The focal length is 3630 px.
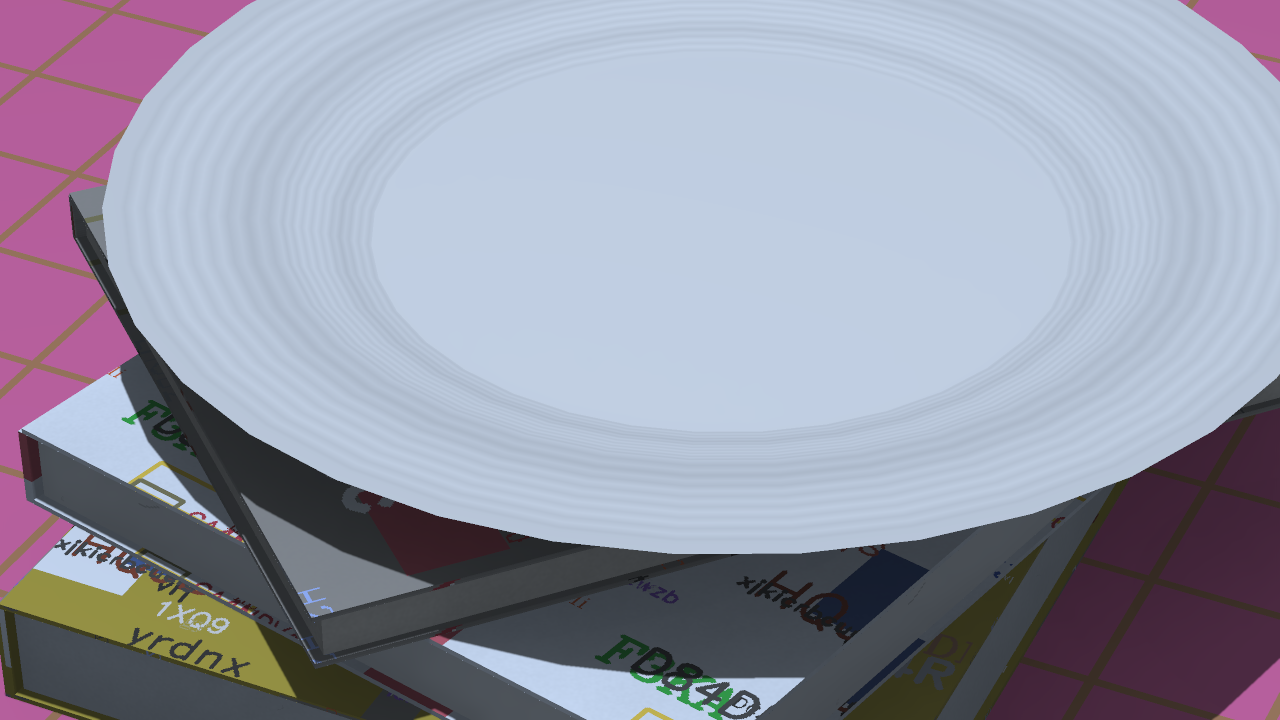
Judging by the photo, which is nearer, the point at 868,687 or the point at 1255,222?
the point at 868,687

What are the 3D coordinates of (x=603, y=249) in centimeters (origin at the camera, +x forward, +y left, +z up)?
(64.3, 0.6, 2.0)

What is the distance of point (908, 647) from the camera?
1.961 feet

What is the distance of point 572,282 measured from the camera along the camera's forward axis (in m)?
0.63

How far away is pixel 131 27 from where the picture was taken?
81.0 cm

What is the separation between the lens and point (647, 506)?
0.57m

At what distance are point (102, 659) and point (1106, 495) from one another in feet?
0.61

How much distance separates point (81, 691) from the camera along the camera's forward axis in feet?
2.02

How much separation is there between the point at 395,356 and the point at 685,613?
0.227 feet

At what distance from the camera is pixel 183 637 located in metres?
0.60

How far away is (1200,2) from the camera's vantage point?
81.9cm

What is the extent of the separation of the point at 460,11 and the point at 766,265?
9.7 cm

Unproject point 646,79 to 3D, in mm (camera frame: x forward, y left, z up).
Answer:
(691, -1, 53)

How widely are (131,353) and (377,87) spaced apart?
0.246ft

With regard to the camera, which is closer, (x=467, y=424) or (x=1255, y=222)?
(x=467, y=424)

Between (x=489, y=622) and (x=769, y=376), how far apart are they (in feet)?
0.22

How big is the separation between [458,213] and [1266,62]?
0.23 metres

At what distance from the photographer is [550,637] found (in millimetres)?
577

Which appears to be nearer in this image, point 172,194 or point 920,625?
point 920,625

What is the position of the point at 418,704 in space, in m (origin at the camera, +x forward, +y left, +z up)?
(0.587, 0.036, -0.056)

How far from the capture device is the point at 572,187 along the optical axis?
2.164 ft
